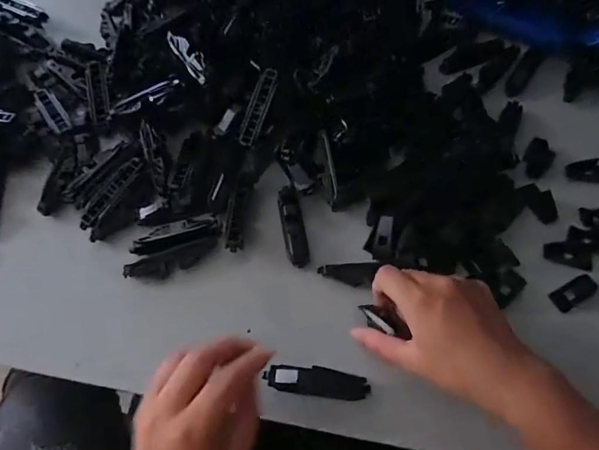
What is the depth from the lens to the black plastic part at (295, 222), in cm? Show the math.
Edges: (284, 186), (301, 267)
Physical size across the line of sight: about 7.5 cm
Size in pixels = sqrt((301 - 284)^2 + (267 - 186)^2) = 83 px
Focal length: about 440 px
Distance from the camera = focal length * physical size / size in pixels = 440 * 7.5 / 83 = 39.8 cm
